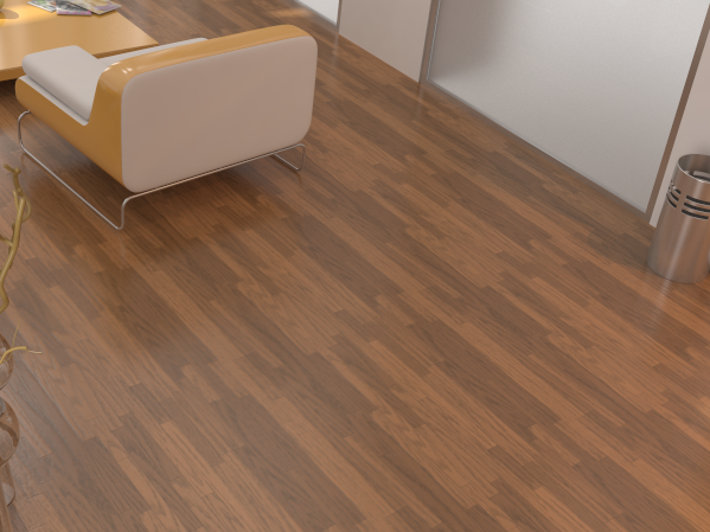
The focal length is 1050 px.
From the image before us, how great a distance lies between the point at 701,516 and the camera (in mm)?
3102

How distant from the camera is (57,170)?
4.34m

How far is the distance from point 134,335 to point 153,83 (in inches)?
35.7

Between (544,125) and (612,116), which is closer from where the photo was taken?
(612,116)

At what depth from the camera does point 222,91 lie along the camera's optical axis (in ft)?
13.0

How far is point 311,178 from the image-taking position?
4.51m

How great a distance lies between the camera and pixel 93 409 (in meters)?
3.19

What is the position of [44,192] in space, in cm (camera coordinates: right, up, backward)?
(-124, 29, -418)

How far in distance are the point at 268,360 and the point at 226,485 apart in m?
0.57

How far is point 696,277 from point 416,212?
1145 mm

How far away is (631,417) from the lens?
11.3 feet

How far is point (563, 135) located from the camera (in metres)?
4.79

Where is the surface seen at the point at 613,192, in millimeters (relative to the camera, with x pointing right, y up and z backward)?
(1143, 325, -4643)

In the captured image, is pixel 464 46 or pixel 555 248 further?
pixel 464 46

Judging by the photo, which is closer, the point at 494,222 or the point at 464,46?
the point at 494,222

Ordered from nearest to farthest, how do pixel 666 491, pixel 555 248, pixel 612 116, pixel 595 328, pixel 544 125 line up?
pixel 666 491 → pixel 595 328 → pixel 555 248 → pixel 612 116 → pixel 544 125

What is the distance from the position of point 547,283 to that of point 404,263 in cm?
55

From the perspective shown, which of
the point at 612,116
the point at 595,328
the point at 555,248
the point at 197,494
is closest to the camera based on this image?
the point at 197,494

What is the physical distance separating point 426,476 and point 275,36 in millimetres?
1860

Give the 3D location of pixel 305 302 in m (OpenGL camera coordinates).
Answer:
(-0.18, -0.13, -3.76)

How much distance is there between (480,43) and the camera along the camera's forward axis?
5055mm

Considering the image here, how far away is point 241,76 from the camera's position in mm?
3990

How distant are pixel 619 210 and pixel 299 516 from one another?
7.55ft
